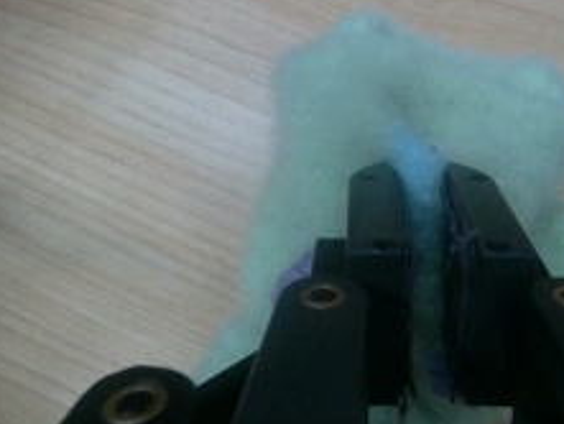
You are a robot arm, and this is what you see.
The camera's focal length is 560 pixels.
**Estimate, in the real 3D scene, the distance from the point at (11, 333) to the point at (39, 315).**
Approximately 0.9 cm

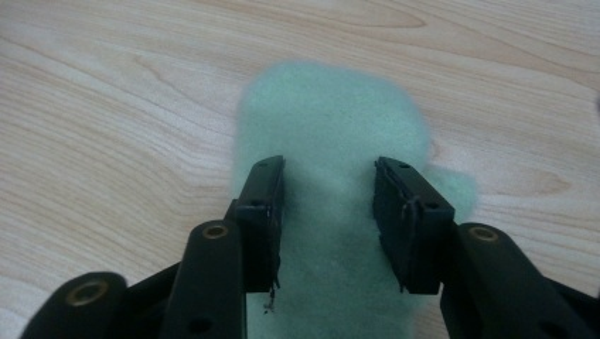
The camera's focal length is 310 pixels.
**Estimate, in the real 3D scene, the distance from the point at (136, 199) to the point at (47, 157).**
Approximately 4.3 cm

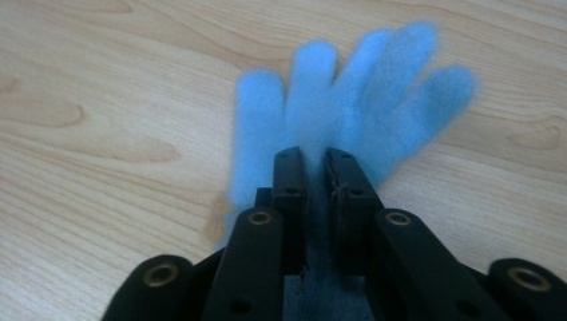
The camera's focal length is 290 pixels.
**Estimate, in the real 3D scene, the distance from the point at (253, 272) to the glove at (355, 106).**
Approximately 7.3 cm

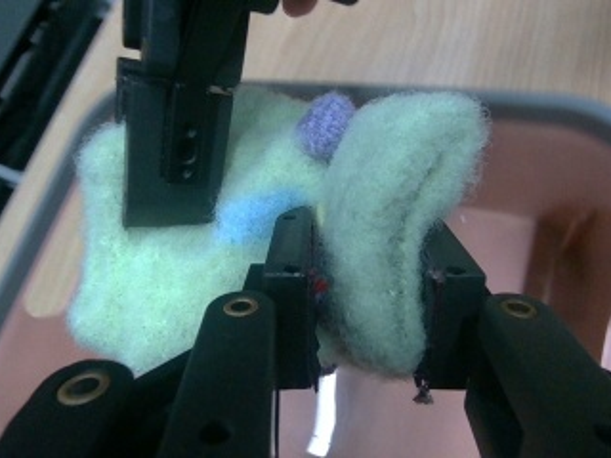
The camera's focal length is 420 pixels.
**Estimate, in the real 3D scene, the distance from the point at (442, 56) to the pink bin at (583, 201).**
Approximately 14.1 cm

